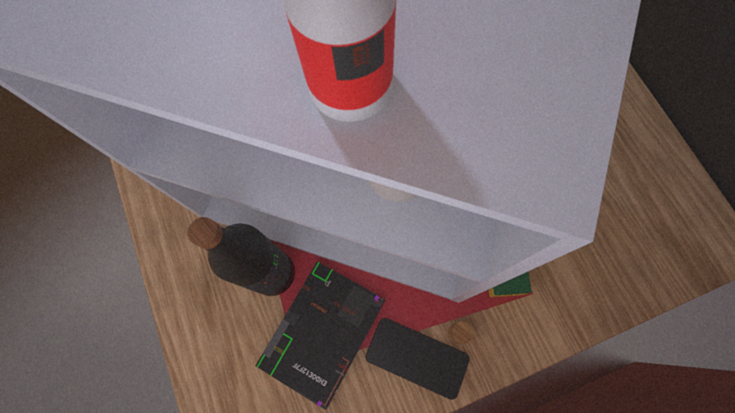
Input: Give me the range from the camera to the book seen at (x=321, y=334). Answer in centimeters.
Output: The book seen at (x=321, y=334) sits 68.9 cm from the camera.
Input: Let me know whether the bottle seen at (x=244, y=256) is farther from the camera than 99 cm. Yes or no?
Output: No
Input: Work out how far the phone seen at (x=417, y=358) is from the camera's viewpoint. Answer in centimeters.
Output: Seen from the camera, the phone seen at (x=417, y=358) lies at a depth of 68.2 cm.
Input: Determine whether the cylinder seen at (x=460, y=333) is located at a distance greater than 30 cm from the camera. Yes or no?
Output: Yes
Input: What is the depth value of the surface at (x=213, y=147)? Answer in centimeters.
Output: The camera's distance to the surface at (x=213, y=147) comes out to 53.8 cm.
